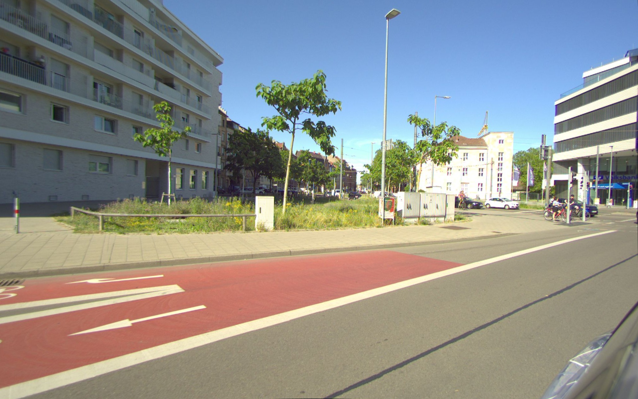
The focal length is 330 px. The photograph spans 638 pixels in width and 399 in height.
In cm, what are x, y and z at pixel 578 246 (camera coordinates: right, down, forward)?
(802, 148, 1003)

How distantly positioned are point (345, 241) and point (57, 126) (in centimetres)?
2287

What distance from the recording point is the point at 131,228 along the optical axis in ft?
33.3

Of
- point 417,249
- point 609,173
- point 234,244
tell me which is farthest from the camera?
point 609,173

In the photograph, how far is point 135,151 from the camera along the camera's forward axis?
2932 cm

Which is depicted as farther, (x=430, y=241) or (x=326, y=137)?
(x=326, y=137)

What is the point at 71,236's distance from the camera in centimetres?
866

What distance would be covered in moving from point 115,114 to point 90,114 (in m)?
2.42

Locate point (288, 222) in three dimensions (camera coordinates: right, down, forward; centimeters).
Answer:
(-96, 97, 1222)

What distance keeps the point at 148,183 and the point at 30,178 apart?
46.6ft

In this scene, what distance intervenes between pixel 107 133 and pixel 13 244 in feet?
71.8

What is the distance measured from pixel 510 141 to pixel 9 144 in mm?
85435

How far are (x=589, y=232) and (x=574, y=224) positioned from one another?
4.55 m

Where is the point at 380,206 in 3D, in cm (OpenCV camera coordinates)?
(284, 44, 1419)

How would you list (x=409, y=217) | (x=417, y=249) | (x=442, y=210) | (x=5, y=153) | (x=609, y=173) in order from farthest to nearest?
(x=609, y=173) → (x=5, y=153) → (x=442, y=210) → (x=409, y=217) → (x=417, y=249)

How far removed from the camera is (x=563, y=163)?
6526 cm

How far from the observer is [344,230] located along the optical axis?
11.4m

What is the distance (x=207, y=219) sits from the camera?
1174 cm

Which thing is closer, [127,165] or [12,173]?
[12,173]

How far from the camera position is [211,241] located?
8771 millimetres

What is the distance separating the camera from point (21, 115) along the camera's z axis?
65.3 ft

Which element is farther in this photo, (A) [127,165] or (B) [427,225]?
(A) [127,165]

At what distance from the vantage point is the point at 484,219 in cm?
1775
